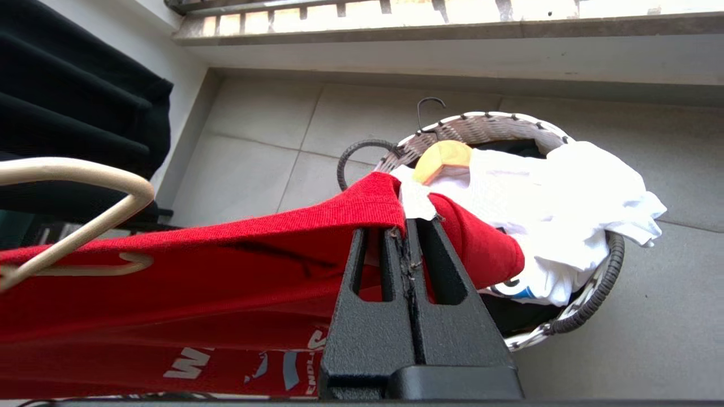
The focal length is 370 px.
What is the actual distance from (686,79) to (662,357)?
51.5 centimetres

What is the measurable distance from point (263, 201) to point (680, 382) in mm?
1170

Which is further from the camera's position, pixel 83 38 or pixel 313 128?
pixel 313 128

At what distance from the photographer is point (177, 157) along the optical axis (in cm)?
151.7

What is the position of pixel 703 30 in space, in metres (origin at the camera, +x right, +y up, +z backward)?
(0.509, 0.259, -0.546)

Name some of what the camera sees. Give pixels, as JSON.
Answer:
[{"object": "wooden hanger", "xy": [441, 161]}, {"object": "laundry basket", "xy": [594, 294]}]

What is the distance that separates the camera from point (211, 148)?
4.990 ft

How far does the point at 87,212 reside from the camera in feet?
1.92

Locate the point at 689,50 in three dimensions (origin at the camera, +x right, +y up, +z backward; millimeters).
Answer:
(537, 252, -600)

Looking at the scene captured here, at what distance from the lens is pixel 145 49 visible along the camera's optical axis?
1296 mm

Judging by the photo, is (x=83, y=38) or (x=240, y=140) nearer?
(x=83, y=38)

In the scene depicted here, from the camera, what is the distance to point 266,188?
130.4cm

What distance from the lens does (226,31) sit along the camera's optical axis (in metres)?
1.15

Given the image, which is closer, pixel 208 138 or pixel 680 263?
pixel 680 263

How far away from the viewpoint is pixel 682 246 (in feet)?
2.26

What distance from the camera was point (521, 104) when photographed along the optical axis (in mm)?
921

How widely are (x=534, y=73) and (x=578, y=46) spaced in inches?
5.35

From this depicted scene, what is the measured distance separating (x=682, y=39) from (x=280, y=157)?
42.71 inches
